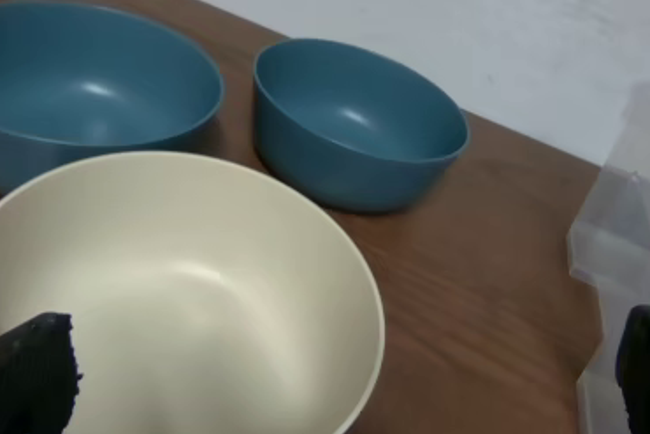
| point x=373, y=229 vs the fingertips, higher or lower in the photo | higher |
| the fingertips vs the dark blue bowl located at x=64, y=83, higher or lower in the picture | lower |
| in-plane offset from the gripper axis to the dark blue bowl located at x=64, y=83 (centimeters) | left by 19.3 / down by 7.0 |
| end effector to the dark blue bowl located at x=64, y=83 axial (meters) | 0.308 |
